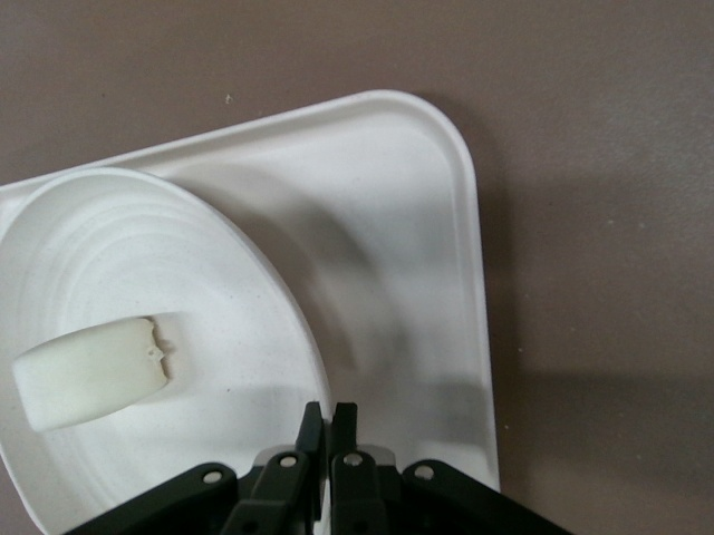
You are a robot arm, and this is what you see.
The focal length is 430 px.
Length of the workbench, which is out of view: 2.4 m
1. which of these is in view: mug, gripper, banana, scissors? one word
gripper
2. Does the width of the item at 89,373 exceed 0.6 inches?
Yes.
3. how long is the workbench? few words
2.4 m long
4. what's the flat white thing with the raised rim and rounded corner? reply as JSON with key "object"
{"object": "tray"}
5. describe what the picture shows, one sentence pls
A pale, roughly cylindrical piece with one ragged end lies on a round white dish that sits on a white surface with a raised edge, with black gripper fingers at the bottom of the frame.
